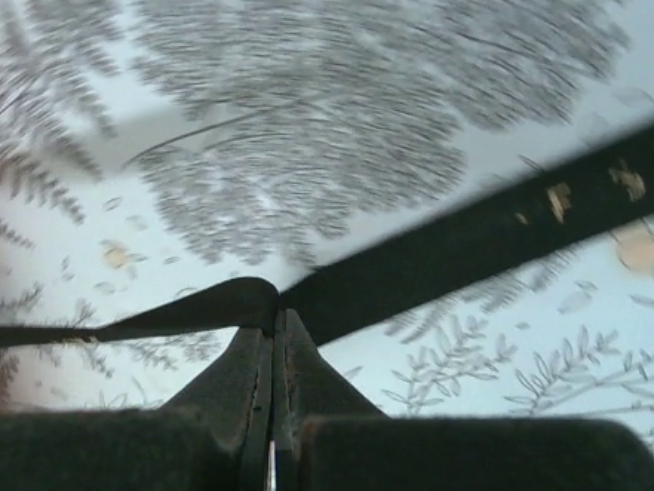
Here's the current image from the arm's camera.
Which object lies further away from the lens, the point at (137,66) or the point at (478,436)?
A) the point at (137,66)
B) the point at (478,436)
A
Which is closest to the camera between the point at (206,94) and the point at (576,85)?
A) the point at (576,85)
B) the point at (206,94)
A
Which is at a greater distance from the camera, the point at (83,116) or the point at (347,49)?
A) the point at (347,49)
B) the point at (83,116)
B
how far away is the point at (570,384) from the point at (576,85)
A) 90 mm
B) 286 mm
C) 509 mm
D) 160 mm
A
